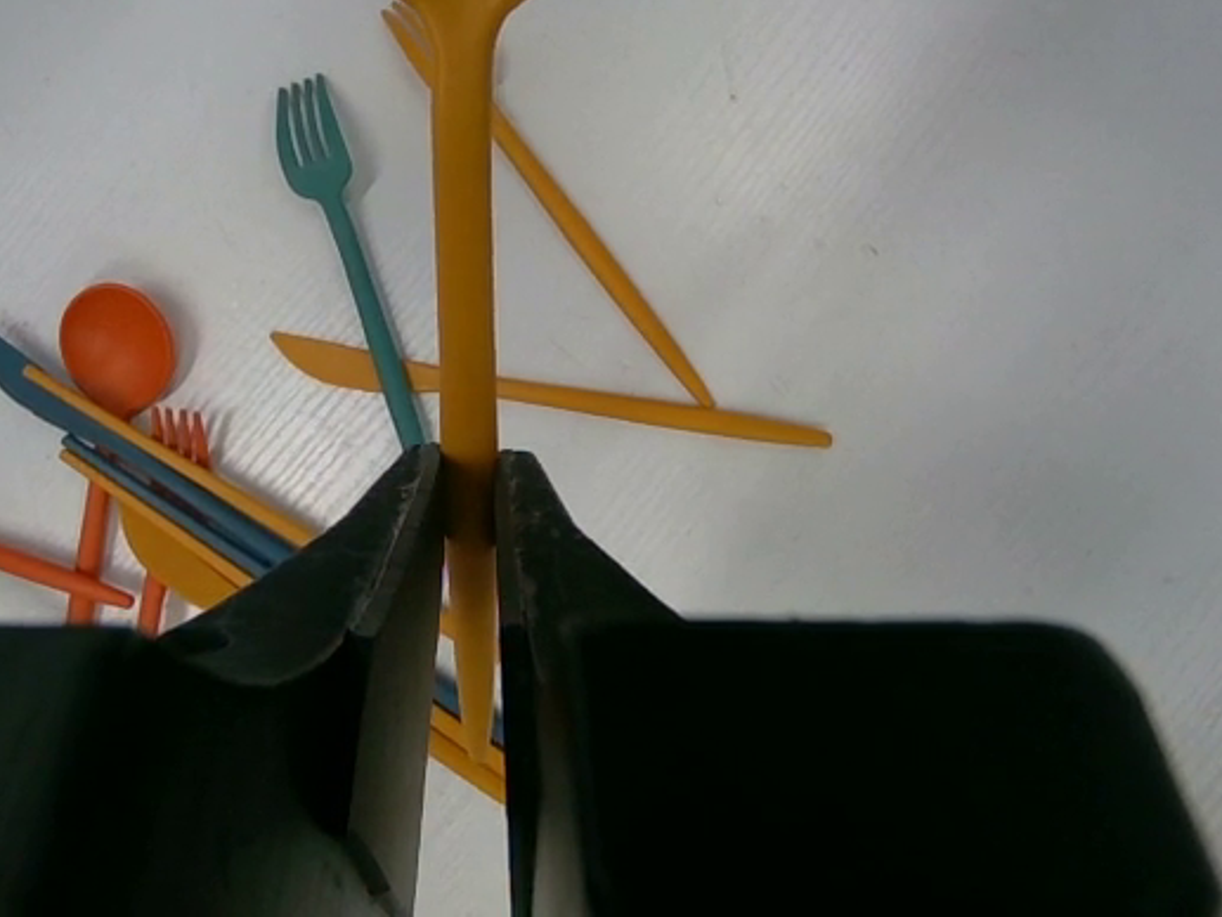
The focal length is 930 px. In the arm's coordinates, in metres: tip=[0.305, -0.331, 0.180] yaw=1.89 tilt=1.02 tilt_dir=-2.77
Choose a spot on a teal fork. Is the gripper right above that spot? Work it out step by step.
Teal fork: pixel (313, 147)
Going straight down, the gripper lands at: (471, 469)
Gap right in the image ≈ -0.074 m
Gap up in the image ≈ 0.112 m
Image right, in the arm's axes = (cos(yaw), sin(yaw)) = (cos(1.89), sin(1.89)) = (-0.314, 0.949)
Image up, in the arm's axes = (-sin(yaw), cos(yaw)) = (-0.949, -0.314)
Move = gap right × image right + gap up × image up = -0.074 × (-0.314, 0.949) + 0.112 × (-0.949, -0.314) = (-0.083, -0.105) m
Target = tip + move = (0.305, -0.331) + (-0.083, -0.105) = (0.222, -0.436) m
Length of the move = √((-0.083)² + (-0.105)²) = 0.134 m
Lined up (within 0.02 m)? 0.134 ≥ 0.02, so no
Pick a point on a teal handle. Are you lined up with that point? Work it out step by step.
Teal handle: pixel (360, 280)
Going straight down, the gripper lands at: (471, 469)
Gap right in the image ≈ -0.057 m
Gap up in the image ≈ 0.067 m
Image right, in the arm's axes = (cos(yaw), sin(yaw)) = (cos(1.89), sin(1.89)) = (-0.314, 0.949)
Image up, in the arm's axes = (-sin(yaw), cos(yaw)) = (-0.949, -0.314)
Move = gap right × image right + gap up × image up = -0.057 × (-0.314, 0.949) + 0.067 × (-0.949, -0.314) = (-0.046, -0.075) m
Target = tip + move = (0.305, -0.331) + (-0.046, -0.075) = (0.259, -0.406) m
Length of the move = √((-0.046)² + (-0.075)²) = 0.088 m
Lined up (within 0.02 m)? 0.088 ≥ 0.02, so no
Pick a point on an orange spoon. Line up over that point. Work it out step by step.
Orange spoon: pixel (114, 332)
Going straight down, the gripper lands at: (471, 469)
Gap right in the image ≈ -0.140 m
Gap up in the image ≈ 0.049 m
Image right, in the arm's axes = (cos(yaw), sin(yaw)) = (cos(1.89), sin(1.89)) = (-0.314, 0.949)
Image up, in the arm's axes = (-sin(yaw), cos(yaw)) = (-0.949, -0.314)
Move = gap right × image right + gap up × image up = -0.140 × (-0.314, 0.949) + 0.049 × (-0.949, -0.314) = (-0.003, -0.148) m
Target = tip + move = (0.305, -0.331) + (-0.003, -0.148) = (0.302, -0.479) m
Length of the move = √((-0.003)² + (-0.148)²) = 0.148 m
Already lined up (within 0.02 m)? 0.148 ≥ 0.02, so no
